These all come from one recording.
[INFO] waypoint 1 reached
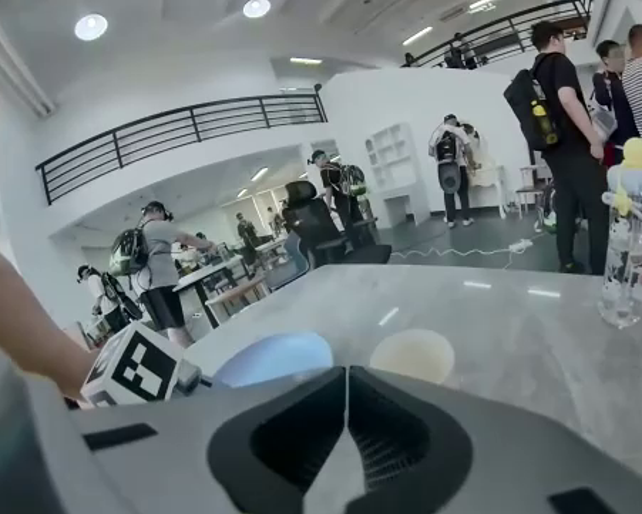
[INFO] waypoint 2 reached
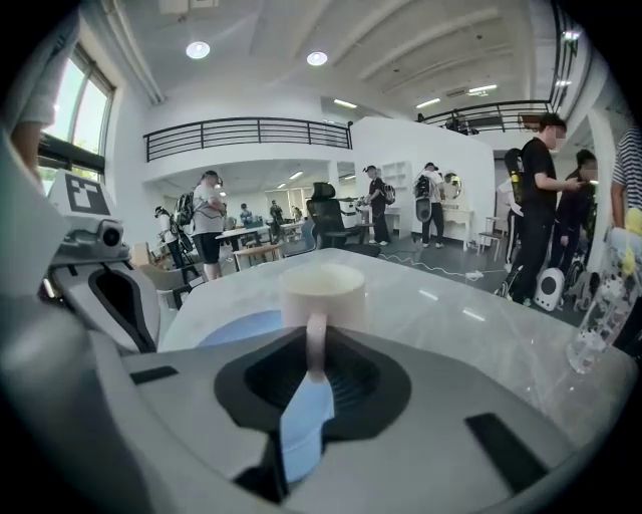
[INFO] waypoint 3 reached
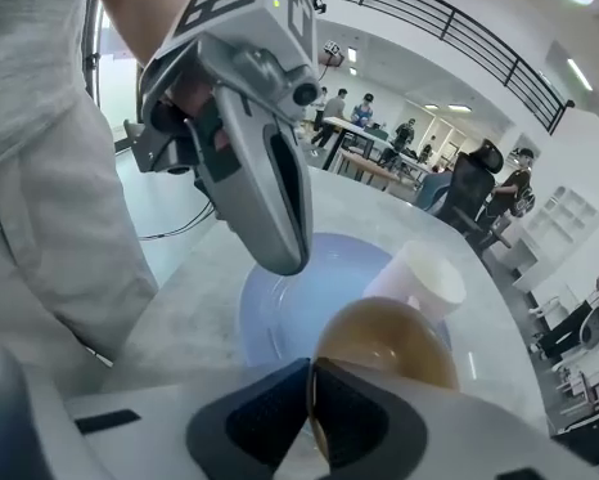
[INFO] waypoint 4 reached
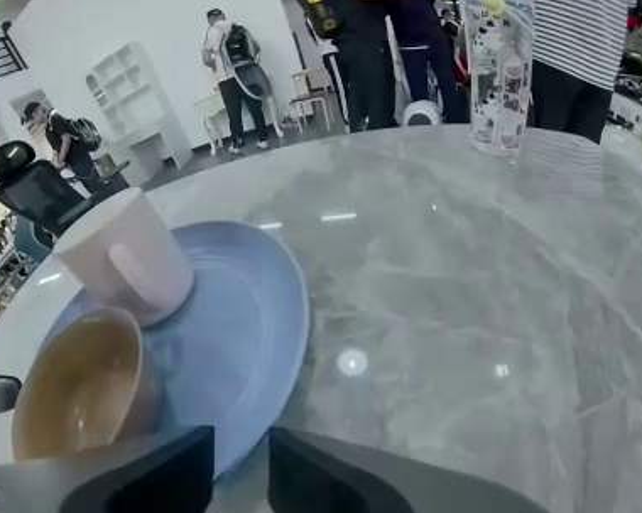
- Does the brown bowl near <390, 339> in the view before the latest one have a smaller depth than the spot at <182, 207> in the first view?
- Yes.
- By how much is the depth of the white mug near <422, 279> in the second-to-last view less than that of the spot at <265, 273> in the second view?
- 0.38 m.
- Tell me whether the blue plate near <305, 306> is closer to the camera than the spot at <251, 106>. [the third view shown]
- No.
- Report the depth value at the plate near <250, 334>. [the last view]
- ~0.14 m.
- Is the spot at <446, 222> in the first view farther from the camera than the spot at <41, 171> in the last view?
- Yes.
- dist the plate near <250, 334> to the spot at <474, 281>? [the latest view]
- ~0.16 m.
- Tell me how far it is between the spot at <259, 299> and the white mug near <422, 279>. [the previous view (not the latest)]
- ~0.15 m.
